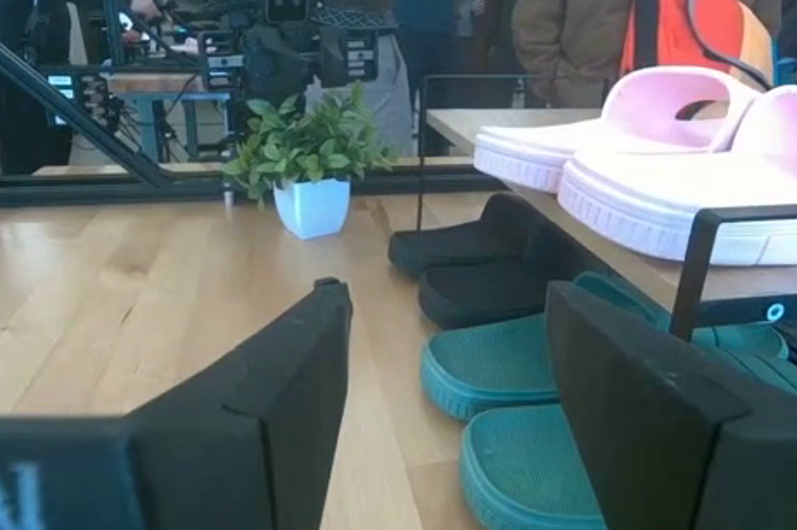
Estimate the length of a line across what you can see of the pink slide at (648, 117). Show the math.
Real span ≈ 16.3 cm
Opposite edges: (473, 162), (755, 91)
Span in the image = √((755 − 473)² + (162 − 91)²) = 291 px
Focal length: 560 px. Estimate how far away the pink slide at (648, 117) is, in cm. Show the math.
Depth = focal length × real span / span in the image = 560 × 16.3 / 291 = 31.4 cm
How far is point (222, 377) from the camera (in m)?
0.069
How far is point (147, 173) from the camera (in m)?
0.687
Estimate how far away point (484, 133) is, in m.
0.326
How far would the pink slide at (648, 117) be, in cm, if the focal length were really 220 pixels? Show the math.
Depth = focal length × real span / span in the image = 220 × 16.3 / 291 = 12.3 cm
